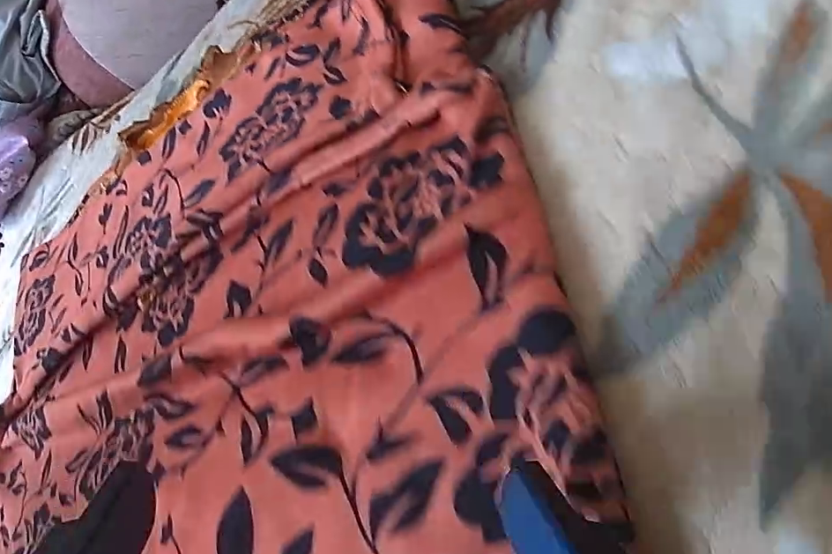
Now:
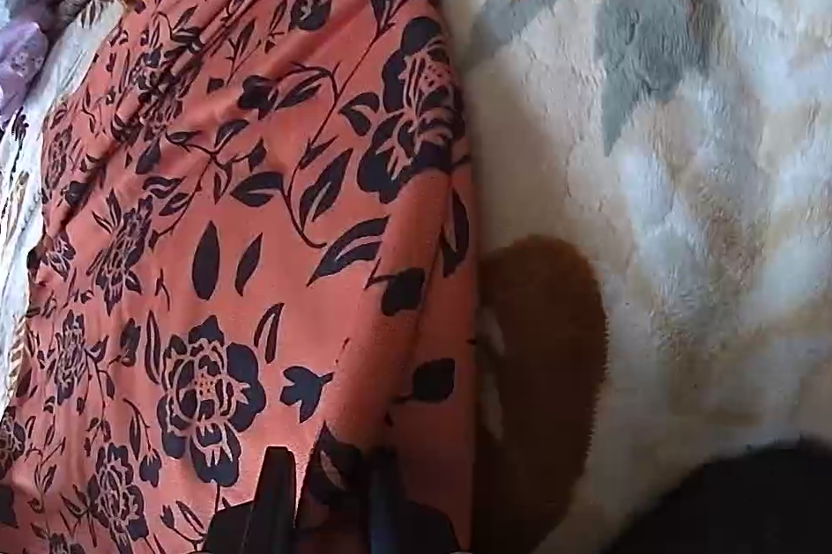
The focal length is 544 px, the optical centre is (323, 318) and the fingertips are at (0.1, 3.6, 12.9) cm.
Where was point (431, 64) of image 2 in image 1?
[575, 387]
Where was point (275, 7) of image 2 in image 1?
[320, 211]
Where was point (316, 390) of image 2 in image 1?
out of view
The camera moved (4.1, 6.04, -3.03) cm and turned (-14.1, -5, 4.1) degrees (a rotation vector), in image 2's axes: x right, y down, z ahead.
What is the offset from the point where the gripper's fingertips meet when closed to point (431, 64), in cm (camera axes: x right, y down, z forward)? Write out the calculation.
Same point in image 1: (575, 387)
Lens distortion: large, but it has little effect on this depth
With the camera's turn undone = (575, 387) rotated by (14.1, 5, -4.1) degrees = (636, 232)
Parallax in x = 636 - 431 = 205 px
Pixels from centre = 636 - 323 = 313 px
Depth = (focal length * move right - pixels from centre * move ahead) / parallax = (544 * 4.1 - 313 * (-3.03)) / 205 = (2230.4 - (-948.39)) / 205 = 3178.79 / 205 = 15.5 cm
Right of the camera ≈ 3.4 cm
Down from the camera ≈ -8.0 cm
Offset = (right, down, depth) - fingertips = (3.4, -8.0, 15.5) - (0.1, 3.6, 12.9) = (3.3, -11.6, 2.6) cm
Would the fingertips close on that exact spot? no
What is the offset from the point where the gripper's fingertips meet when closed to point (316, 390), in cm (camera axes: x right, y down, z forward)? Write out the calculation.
Same point in image 1: out of view, so can't triangulate
Depth ≈ 18.2 cm
Right of the camera = (x - centre x) * depth / focal length = (316 - 323) * 18.2 / 544 = -0.2 cm
Down from the camera = (y - centre y) * depth / focal length = (390 - 318) * 18.2 / 544 = 2.4 cm
Offset = (right, down, depth) - fingertips = (-0.2, 2.4, 18.2) - (0.1, 3.6, 12.9) = (-0.3, -1.2, 5.3) cm
Would the fingertips close on that exact spot? no
